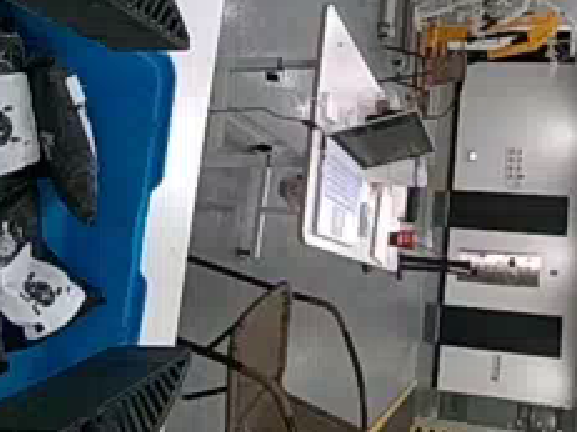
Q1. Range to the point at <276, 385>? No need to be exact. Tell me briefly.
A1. 1.5 meters from the camera.

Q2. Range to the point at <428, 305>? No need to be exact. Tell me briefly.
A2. I'd say 8.4 meters.

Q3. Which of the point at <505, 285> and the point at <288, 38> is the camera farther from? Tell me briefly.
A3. It's the point at <505, 285>.

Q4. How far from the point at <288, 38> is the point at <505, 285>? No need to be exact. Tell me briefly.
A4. 6.5 meters or so.

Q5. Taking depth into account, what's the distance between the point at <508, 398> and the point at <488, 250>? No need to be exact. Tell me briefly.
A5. Straight line: 2.3 meters.

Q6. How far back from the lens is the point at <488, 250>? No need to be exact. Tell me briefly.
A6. I'd say 8.0 meters.

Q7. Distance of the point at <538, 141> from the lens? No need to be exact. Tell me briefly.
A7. 7.5 meters.

